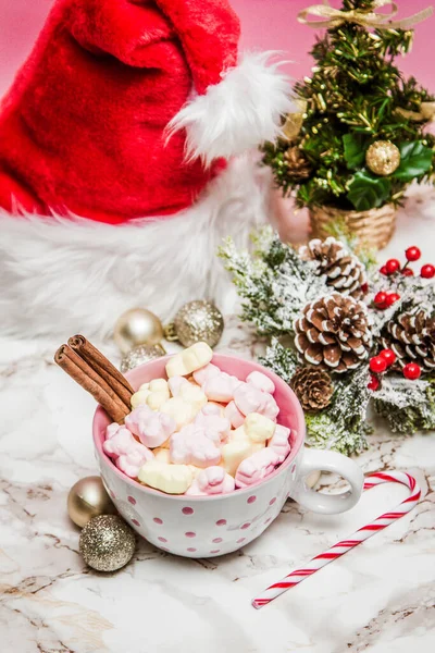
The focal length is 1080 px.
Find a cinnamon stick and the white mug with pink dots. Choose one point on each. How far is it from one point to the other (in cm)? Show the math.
Cinnamon stick: at (91, 382), depth ~ 58.4 cm
White mug with pink dots: at (235, 507), depth ~ 55.2 cm
Offset across the image ~ 9.9 cm
Depth offset = 58.4 - 55.2 = 3.2 cm
Distance = sqrt(offset across the image**2 + depth offset**2) = sqrt(9.9**2 + 3.2**2) = 10.4 cm
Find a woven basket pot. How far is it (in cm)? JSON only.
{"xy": [357, 223], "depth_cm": 81.4}
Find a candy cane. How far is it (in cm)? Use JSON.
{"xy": [352, 539], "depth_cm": 60.6}
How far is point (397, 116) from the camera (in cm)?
79.8
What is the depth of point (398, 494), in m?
0.639
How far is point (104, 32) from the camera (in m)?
0.681
